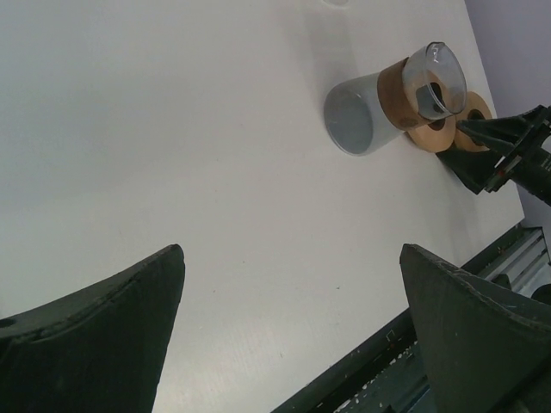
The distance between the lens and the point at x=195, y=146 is 33.0 centimeters.
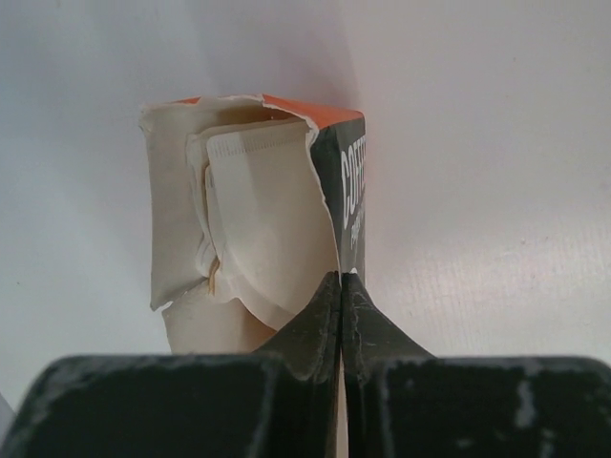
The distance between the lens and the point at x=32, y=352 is 39.0 centimeters.
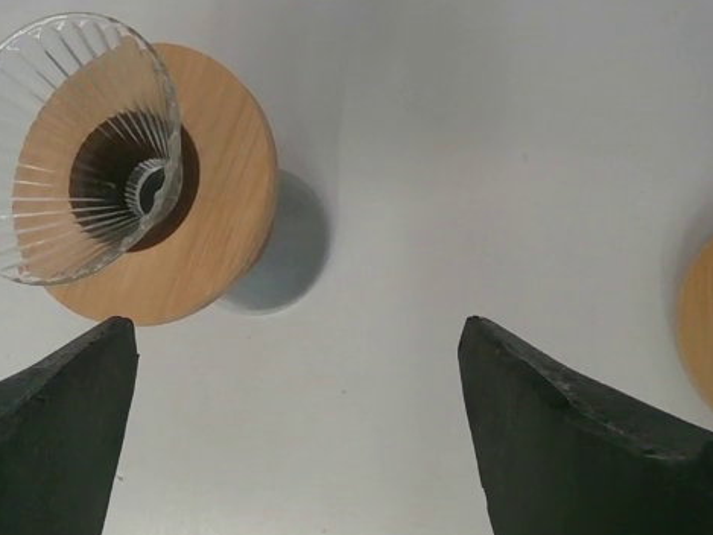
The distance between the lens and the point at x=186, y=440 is 39.6 centimeters.
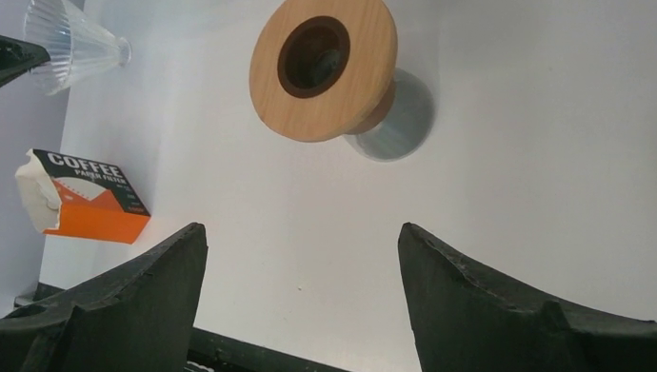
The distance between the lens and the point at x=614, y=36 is 32.2 centimeters.
